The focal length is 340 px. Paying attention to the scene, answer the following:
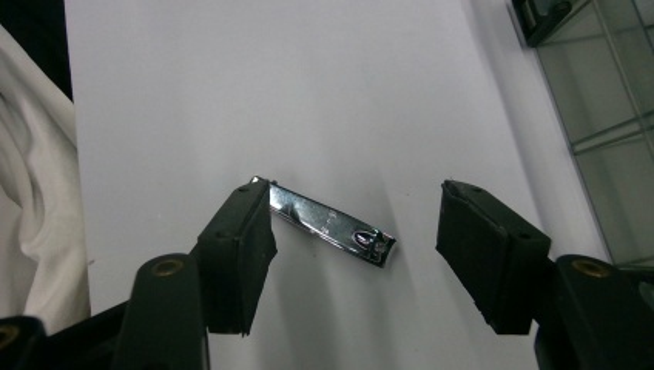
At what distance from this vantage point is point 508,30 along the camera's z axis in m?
0.146

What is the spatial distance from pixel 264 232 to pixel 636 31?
14.2 cm

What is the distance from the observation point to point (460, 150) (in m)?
0.134

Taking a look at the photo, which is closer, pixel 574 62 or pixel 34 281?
pixel 574 62

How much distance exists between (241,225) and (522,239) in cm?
5.5

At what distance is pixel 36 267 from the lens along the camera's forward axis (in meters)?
0.171

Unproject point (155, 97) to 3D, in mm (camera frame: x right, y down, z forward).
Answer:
(-68, -34, 133)

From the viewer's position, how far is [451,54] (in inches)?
5.59

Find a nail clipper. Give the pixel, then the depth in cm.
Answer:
(332, 224), 11.7 cm

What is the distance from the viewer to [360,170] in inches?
5.13

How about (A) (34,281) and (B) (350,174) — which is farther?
(A) (34,281)

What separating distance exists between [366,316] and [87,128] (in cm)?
12.8

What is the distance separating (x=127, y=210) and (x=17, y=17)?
0.656 feet

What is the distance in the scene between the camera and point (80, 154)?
5.00 inches

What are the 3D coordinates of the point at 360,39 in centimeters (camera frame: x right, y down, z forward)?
(1.4, -6.1, 14.1)

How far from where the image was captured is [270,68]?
0.449 ft

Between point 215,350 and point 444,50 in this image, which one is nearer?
point 215,350

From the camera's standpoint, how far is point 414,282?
0.404 ft
